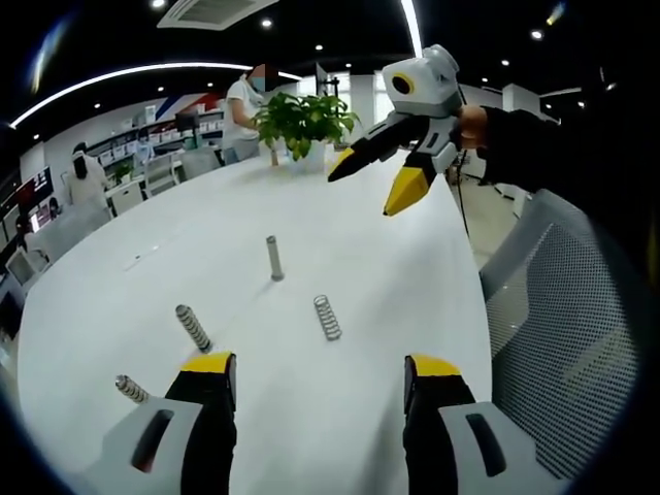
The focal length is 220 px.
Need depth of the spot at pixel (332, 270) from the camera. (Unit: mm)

285 mm.

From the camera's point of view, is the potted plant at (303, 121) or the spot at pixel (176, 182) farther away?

The spot at pixel (176, 182).

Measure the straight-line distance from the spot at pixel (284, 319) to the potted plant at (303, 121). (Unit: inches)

26.7 in.

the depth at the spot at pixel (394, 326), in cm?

20.5 cm.

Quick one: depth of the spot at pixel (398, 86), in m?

0.164 m.

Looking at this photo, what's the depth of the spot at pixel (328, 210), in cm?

45.8 cm.

